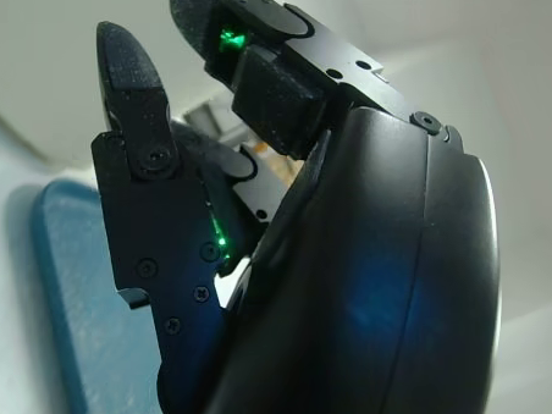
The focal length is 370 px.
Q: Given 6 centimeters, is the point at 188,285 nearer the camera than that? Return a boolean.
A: false
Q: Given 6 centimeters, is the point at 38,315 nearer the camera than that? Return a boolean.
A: false
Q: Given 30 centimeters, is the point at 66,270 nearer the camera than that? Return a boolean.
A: true
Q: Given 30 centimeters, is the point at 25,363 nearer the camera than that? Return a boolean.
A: true
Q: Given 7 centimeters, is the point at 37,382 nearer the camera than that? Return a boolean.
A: false
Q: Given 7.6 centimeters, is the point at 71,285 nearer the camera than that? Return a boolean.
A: false
